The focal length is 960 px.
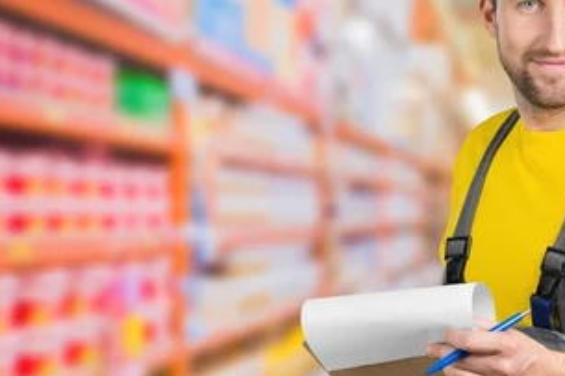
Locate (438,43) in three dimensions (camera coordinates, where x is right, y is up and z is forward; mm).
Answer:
(1844, 1716, 11675)

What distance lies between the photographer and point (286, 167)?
551cm

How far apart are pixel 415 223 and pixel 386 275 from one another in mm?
2685

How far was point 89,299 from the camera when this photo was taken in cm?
312

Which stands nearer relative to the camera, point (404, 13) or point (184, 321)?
point (184, 321)

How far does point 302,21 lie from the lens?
5.87 m

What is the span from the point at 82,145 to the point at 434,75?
7913 mm

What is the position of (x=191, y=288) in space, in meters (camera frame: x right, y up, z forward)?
(-0.37, -0.41, 3.92)

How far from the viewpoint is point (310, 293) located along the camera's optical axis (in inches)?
241

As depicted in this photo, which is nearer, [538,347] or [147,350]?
[538,347]

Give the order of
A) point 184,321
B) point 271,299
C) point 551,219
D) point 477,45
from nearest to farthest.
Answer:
point 551,219 < point 184,321 < point 271,299 < point 477,45

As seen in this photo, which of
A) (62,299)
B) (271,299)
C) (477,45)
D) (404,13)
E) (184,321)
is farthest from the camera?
(477,45)

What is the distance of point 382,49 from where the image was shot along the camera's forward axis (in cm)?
841

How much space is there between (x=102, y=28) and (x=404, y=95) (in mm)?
6972

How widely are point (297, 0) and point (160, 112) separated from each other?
84.9 inches

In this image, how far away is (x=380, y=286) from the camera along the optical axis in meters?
9.06

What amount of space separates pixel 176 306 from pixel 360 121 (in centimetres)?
391

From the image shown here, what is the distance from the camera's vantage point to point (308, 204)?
5963mm

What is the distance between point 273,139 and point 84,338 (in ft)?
7.59

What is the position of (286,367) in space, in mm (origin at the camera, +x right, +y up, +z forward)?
(22, -1040, 5509)

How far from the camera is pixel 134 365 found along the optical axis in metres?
3.30

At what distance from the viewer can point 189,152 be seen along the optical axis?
13.0 feet

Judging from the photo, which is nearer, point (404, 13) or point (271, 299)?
point (271, 299)
